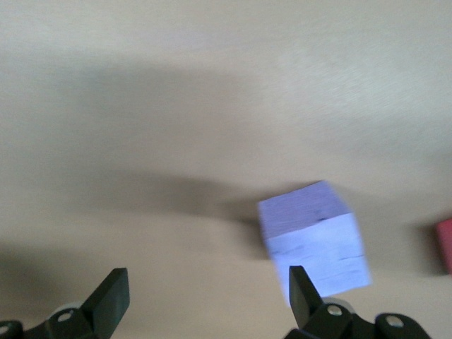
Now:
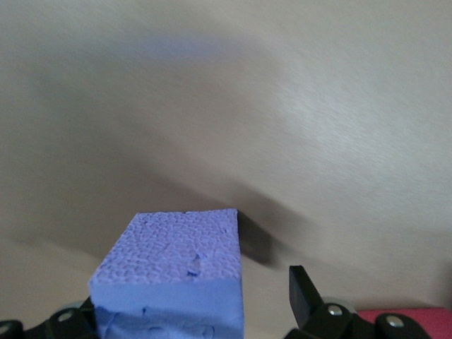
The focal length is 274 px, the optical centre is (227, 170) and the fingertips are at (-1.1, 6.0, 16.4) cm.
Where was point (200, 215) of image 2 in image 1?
[302, 191]
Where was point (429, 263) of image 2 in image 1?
out of view
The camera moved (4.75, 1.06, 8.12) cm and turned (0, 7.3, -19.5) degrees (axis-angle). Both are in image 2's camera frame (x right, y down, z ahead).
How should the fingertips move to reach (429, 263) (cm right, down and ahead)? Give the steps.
Match in image 1: out of view, so can't triangulate
Depth ≈ 17.0 cm
Right of the camera ≈ 12.7 cm
Down from the camera ≈ 5.9 cm
From the fingertips = (right, down, depth) - fingertips = (12.7, 5.9, 17.0) - (-1.1, 6.0, 16.4) = (13.8, -0.1, 0.6) cm
Between the fingers? no
